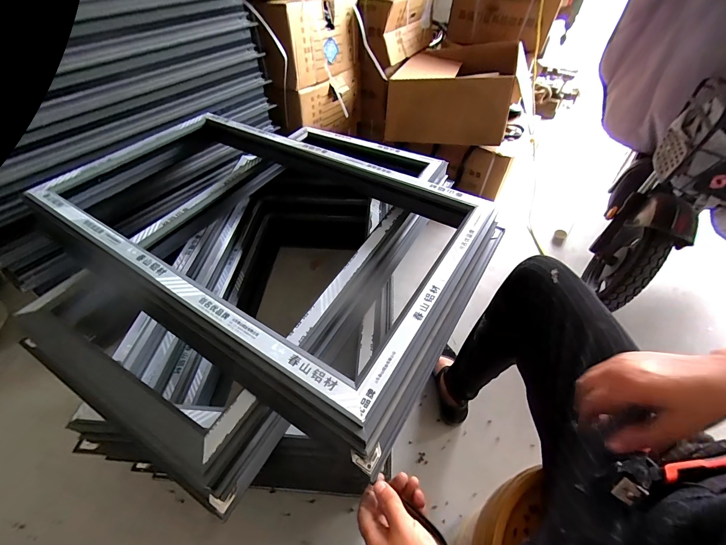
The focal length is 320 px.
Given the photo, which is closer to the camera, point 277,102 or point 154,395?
point 154,395

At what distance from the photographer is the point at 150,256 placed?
0.53 metres

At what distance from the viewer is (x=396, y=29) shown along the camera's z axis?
138.8 cm

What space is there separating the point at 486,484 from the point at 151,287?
0.84 metres

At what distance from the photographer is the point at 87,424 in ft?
1.68

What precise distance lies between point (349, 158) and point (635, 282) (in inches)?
32.06

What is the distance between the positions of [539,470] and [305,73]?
1.32 m

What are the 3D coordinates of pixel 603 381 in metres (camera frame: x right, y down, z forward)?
(0.250, 0.113, 0.327)

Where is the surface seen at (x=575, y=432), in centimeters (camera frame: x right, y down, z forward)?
(27.5, 20.6, 40.8)

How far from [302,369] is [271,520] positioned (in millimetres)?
574

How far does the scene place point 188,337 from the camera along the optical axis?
49.0 cm

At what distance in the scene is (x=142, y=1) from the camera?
2.816 feet

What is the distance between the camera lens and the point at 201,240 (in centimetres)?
79.8

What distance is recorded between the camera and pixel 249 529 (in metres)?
0.71

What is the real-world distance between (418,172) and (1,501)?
4.323 ft

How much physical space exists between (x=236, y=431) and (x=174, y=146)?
2.590 feet

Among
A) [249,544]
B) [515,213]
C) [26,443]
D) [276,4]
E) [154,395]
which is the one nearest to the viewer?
[154,395]

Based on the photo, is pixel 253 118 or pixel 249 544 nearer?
pixel 249 544

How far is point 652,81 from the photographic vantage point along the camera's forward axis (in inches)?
40.71

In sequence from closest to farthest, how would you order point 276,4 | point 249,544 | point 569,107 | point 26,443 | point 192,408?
point 192,408
point 249,544
point 26,443
point 276,4
point 569,107

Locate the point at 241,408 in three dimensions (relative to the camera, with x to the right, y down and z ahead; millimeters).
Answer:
(-168, 188, 437)

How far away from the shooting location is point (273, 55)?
3.424ft

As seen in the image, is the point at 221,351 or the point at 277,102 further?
the point at 277,102
